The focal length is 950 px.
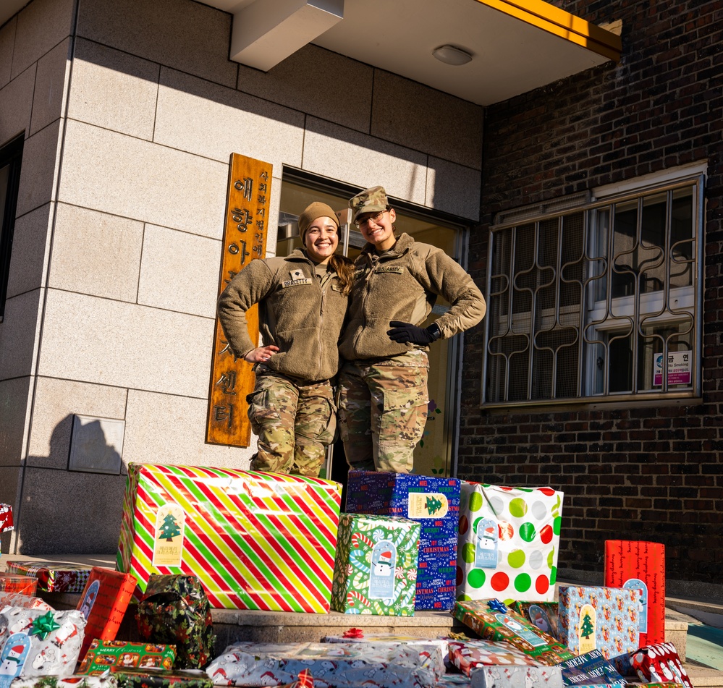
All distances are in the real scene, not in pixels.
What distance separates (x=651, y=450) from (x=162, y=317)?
3.65m

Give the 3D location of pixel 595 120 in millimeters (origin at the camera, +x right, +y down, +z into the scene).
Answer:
(1908, -1826, 7730)

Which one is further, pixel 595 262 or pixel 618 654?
pixel 595 262

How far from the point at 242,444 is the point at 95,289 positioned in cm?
155

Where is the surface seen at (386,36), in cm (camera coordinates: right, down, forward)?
(20, -245, 753)

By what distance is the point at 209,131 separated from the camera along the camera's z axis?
23.5 feet

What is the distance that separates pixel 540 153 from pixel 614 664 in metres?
5.32

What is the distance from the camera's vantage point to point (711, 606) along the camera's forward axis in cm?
563

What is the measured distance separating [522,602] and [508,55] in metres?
5.02

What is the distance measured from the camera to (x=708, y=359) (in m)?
6.52

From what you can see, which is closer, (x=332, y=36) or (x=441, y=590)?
(x=441, y=590)

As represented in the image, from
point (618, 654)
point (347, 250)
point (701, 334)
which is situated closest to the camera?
point (618, 654)

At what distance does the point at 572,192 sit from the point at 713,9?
1.72 m

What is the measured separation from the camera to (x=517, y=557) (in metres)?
4.36

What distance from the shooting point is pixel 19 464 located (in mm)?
6246

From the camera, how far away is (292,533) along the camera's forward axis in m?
3.83

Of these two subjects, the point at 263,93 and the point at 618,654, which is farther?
the point at 263,93

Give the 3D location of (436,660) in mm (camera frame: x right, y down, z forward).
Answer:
(261, 1107, 3314)

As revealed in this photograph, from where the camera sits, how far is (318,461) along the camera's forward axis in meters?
4.64

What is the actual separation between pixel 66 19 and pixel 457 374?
4.34m

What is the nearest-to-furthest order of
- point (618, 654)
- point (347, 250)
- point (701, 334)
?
point (618, 654), point (701, 334), point (347, 250)

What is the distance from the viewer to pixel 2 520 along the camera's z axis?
212 inches

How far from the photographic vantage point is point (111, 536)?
21.1ft
